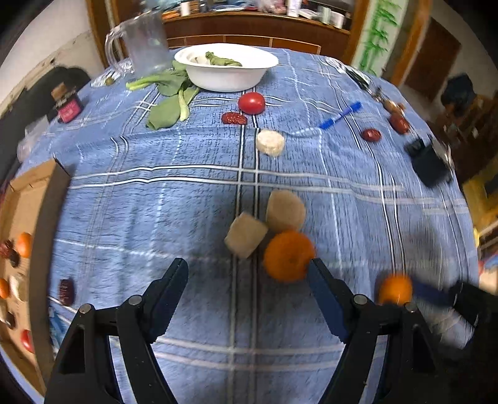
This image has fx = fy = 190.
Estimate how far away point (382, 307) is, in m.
0.062
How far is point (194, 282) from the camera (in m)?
0.133
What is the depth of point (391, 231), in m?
0.156
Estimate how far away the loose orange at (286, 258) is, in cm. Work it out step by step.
Physical size ~ 3.6 cm
Opposite edges: (276, 279), (300, 232)
Apparent size = sqrt((300 - 276)**2 + (279 - 232)**2) = 53 px
Distance = focal length * physical size / apparent size = 190 * 3.6 / 53 = 12.9 cm
